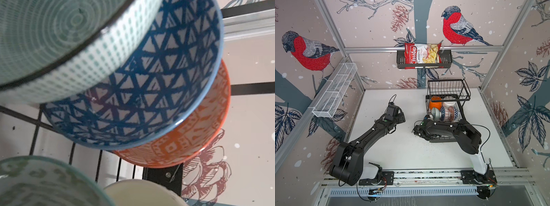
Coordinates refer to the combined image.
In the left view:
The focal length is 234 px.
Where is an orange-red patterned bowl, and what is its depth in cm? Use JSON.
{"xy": [193, 138], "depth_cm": 18.2}
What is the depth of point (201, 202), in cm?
54.7
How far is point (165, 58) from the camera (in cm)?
15.7
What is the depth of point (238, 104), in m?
0.56
